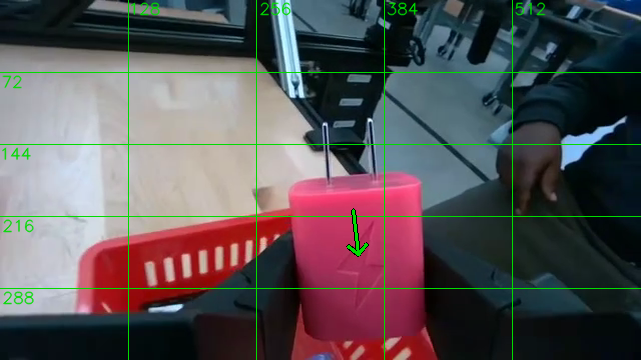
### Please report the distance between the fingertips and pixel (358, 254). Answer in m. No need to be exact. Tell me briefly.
Roughly 0.02 meters.

